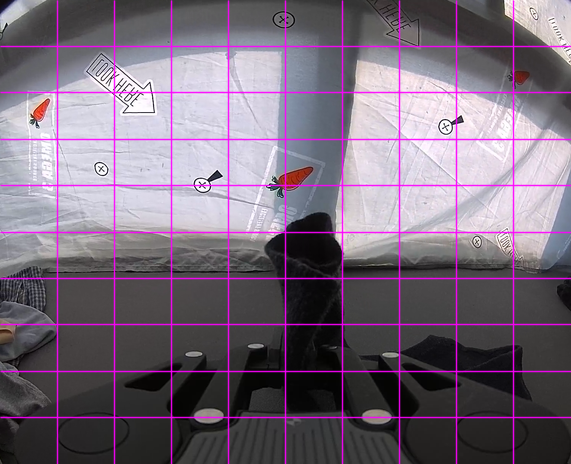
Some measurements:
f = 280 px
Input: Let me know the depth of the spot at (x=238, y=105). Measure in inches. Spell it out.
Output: Fifteen inches
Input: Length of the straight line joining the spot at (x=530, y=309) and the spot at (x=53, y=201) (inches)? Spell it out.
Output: Thirty-nine inches
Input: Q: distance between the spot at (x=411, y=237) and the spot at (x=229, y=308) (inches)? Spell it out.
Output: Fourteen inches
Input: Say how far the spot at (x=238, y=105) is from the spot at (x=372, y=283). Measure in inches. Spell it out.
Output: Fourteen inches
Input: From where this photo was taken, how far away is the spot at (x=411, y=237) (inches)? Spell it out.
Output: Twenty inches
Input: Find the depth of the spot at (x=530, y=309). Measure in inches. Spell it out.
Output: Sixteen inches
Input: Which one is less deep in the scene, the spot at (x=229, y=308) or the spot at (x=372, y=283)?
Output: The spot at (x=229, y=308)
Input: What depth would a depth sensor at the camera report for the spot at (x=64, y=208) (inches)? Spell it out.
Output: Seventeen inches
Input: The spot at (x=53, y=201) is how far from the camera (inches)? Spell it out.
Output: Sixteen inches
